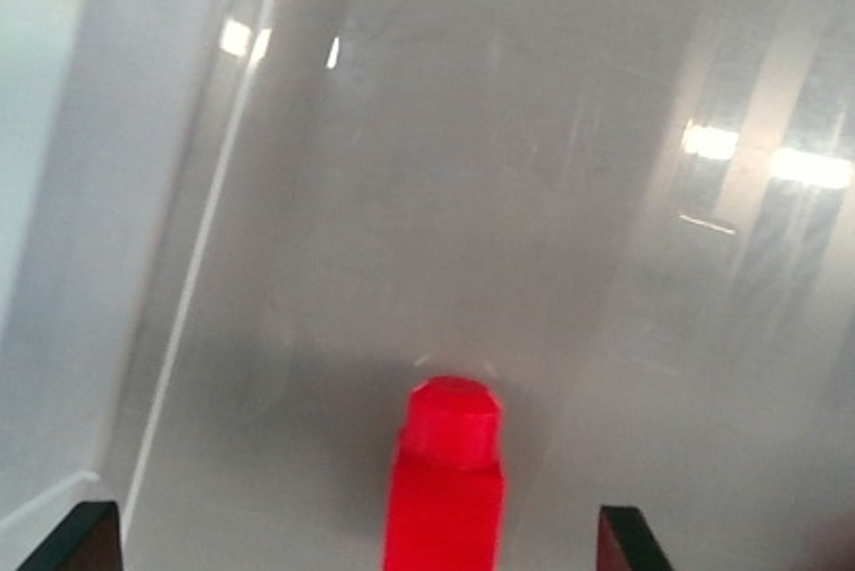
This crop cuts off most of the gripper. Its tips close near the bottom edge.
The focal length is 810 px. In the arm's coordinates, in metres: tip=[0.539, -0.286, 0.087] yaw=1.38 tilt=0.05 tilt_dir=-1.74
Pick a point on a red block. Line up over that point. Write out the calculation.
Red block: pixel (448, 484)
Where the gripper would land: (391, 419)
Offset right in the image: about 0.019 m
Offset up in the image: about -0.007 m
Image right, in the arm's axes = (cos(yaw), sin(yaw)) = (cos(1.38), sin(1.38)) = (0.190, 0.982)
Image up, in the arm's axes = (-sin(yaw), cos(yaw)) = (-0.982, 0.190)
Move = offset right * image right + offset up * image up = 0.019 * (0.190, 0.982) + (-0.007) * (-0.982, 0.190) = (0.010, 0.017) m
Goal = tip + move = (0.539, -0.286) + (0.010, 0.017) = (0.549, -0.269) m
Distance to move = sqrt(0.010^2 + 0.017^2) = 0.01972 m
Already lined up (within 0.02 m)? 0.01972 < 0.02, so yes
